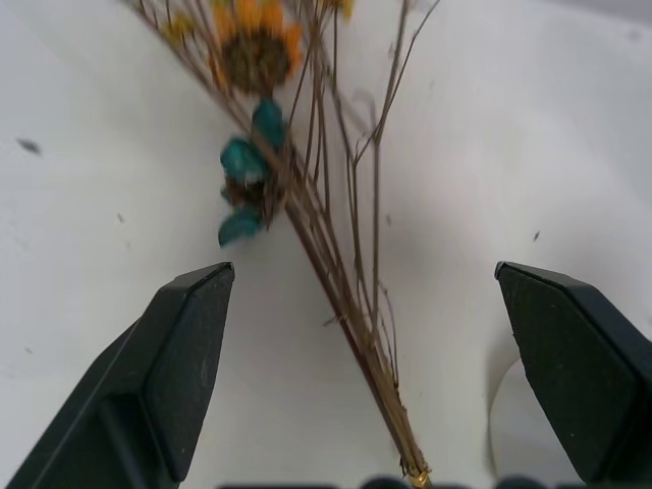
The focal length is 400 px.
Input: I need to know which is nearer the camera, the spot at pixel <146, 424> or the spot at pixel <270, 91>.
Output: The spot at pixel <146, 424>
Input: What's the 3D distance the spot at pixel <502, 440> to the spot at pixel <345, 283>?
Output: About 3.5 in
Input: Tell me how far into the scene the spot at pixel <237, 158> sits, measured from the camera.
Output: About 5.4 in
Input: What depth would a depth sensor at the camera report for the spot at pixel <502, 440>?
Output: About 6.2 in
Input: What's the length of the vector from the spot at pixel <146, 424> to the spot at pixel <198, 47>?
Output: About 5.2 in
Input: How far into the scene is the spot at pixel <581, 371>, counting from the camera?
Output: About 2.8 in
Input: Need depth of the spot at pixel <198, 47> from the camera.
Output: About 5.7 in
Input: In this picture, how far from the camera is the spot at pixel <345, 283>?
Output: About 6.0 in
